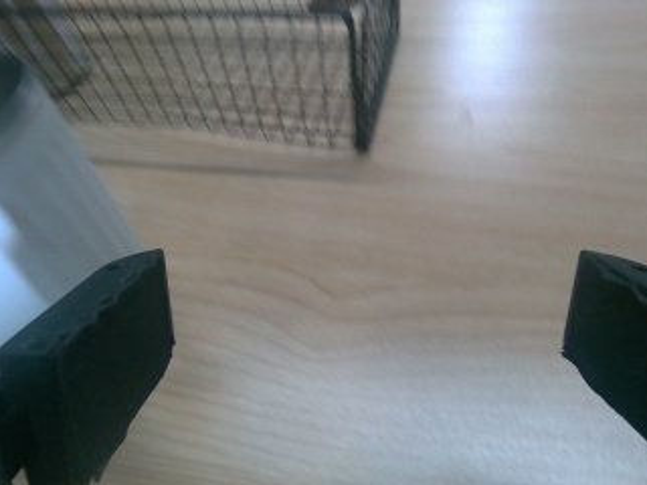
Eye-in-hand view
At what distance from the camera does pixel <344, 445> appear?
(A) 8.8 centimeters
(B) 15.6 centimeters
(B)
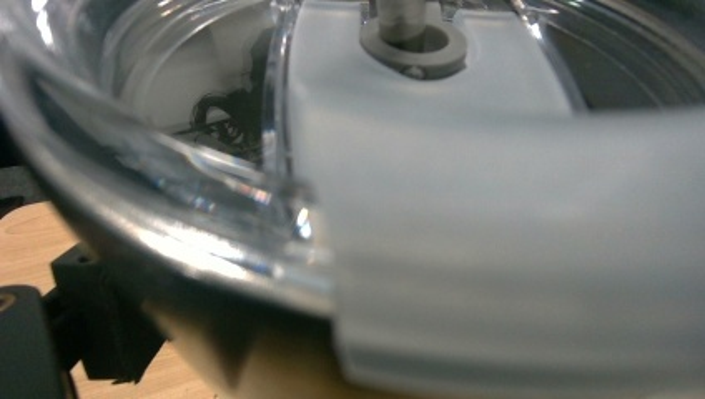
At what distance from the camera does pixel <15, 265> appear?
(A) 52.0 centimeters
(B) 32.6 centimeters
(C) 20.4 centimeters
(B)
